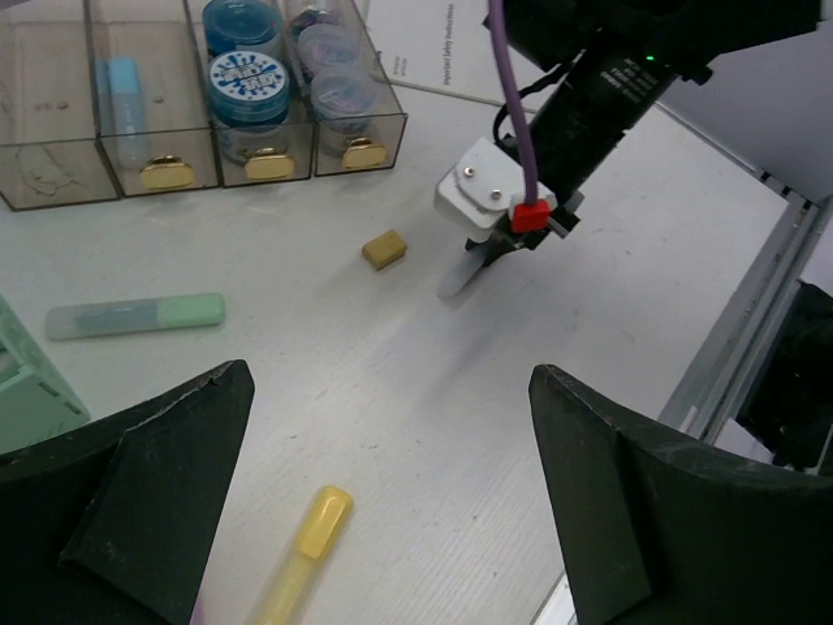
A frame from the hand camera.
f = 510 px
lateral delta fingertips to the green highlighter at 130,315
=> 192mm to the left
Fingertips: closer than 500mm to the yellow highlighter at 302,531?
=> Yes
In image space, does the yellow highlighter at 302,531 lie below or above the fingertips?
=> Below
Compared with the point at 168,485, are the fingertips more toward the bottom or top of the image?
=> Top
